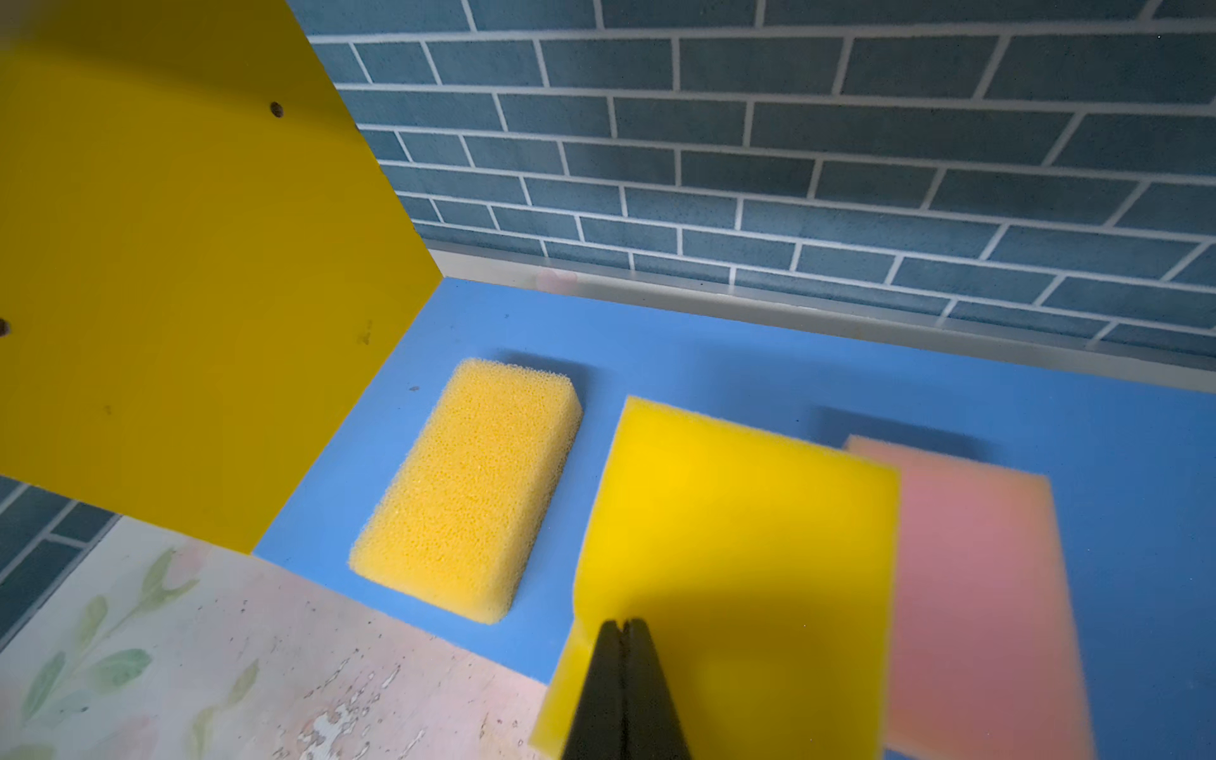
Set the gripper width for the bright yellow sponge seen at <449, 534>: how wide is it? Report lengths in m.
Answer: 0.073 meters
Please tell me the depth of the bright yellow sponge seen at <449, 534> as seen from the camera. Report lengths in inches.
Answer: 7.4 inches
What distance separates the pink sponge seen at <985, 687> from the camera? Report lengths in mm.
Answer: 134 millimeters
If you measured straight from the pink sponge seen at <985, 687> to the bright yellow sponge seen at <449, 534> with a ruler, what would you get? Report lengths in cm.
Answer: 19.9 centimeters
